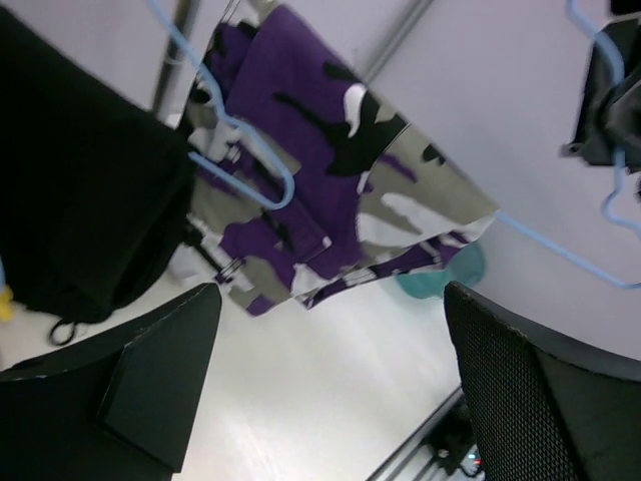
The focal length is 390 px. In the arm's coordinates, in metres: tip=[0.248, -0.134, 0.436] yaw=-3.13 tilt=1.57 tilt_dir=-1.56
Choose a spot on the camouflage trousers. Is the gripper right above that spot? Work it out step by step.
Camouflage trousers: at (331, 170)
Where the gripper would land: (142, 468)
Offset right in the picture: about 0.044 m
Offset up in the picture: about 0.173 m
Picture right, in the arm's axes = (cos(yaw), sin(yaw)) = (cos(-3.13), sin(-3.13)) = (-1.000, -0.012)
Picture up, in the arm's axes = (-sin(yaw), cos(yaw)) = (0.012, -1.000)
Move = offset right * picture right + offset up * picture up = 0.044 * (-1.000, -0.012) + 0.173 * (0.012, -1.000) = (-0.042, -0.174) m
New position = tip + move = (0.248, -0.134) + (-0.042, -0.174) = (0.206, -0.308) m
Length of the move = sqrt((-0.042)^2 + (-0.174)^2) = 0.179 m
Lined up (within 0.02 m)? 0.179 >= 0.02, so no
